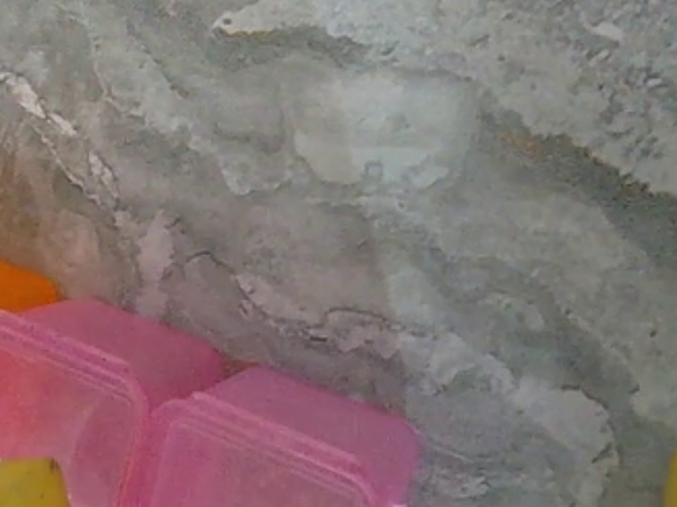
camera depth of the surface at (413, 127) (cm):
10
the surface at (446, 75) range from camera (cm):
10
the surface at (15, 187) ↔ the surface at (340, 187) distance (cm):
5
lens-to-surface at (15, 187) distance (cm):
12
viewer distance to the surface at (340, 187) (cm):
11
